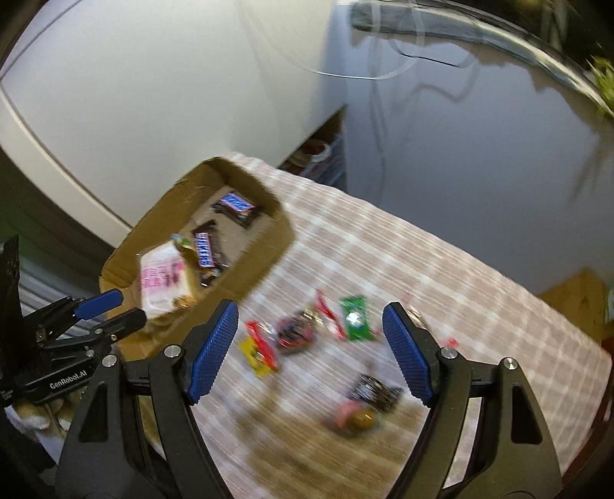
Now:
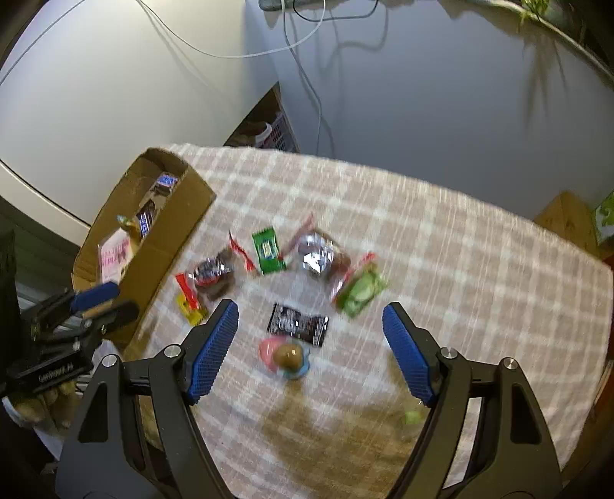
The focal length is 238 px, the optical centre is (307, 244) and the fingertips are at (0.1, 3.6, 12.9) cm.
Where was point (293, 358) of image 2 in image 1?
[365, 421]
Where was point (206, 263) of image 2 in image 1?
[292, 323]
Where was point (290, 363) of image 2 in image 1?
[360, 425]
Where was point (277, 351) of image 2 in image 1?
[353, 415]
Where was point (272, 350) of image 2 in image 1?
[347, 413]
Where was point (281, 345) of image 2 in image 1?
[356, 409]
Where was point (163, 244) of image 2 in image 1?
[233, 285]
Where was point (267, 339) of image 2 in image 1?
[343, 402]
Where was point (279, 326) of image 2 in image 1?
[359, 393]
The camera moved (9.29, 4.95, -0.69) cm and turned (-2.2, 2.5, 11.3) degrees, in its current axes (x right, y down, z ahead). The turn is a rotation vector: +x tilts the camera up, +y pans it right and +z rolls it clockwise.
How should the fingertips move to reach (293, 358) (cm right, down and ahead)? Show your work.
In image 1: (365, 421)
Lens distortion: too large to triangulate
Depth ≈ 18.6 cm
Right of the camera ≈ -1.2 cm
Down from the camera ≈ 9.8 cm
From the fingertips = (right, down, depth) - fingertips = (-1.2, 9.8, 18.6) - (0.1, 3.6, 12.9) = (-1.3, 6.2, 5.7) cm
Between the fingers? no
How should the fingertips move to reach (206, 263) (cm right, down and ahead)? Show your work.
In image 1: (292, 323)
Lens distortion: too large to triangulate
Depth ≈ 22.3 cm
Right of the camera ≈ -10.2 cm
Down from the camera ≈ 2.0 cm
From the fingertips = (right, down, depth) - fingertips = (-10.2, 2.0, 22.3) - (0.1, 3.6, 12.9) = (-10.3, -1.6, 9.4) cm
Between the fingers? no
